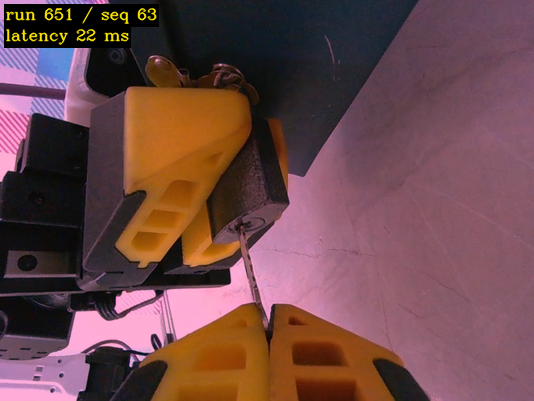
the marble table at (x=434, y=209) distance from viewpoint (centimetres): 13
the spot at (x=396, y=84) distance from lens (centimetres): 16
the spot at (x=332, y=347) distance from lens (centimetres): 7
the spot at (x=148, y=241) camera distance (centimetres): 11
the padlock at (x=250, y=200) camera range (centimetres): 9
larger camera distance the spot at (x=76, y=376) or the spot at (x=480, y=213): spot at (x=76, y=376)
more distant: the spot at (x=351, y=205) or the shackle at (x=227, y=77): spot at (x=351, y=205)
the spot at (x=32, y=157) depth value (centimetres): 12
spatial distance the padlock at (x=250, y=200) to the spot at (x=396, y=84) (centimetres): 11
